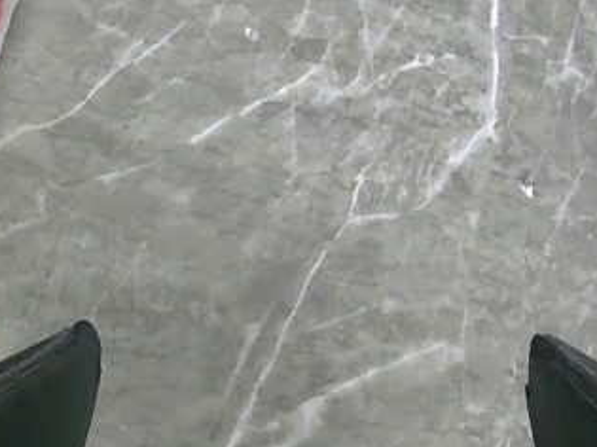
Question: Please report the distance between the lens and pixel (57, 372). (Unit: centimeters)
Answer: That's 13.0 cm.

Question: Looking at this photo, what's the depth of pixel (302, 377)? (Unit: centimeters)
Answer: I'd say 32.6 cm.

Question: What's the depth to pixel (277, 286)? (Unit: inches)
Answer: Pixel (277, 286) sits about 13.1 in away.

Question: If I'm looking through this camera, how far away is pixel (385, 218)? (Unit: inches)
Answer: The depth is 14.5 in.

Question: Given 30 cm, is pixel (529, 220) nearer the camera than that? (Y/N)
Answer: N

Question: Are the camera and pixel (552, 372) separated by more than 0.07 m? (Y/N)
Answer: Y

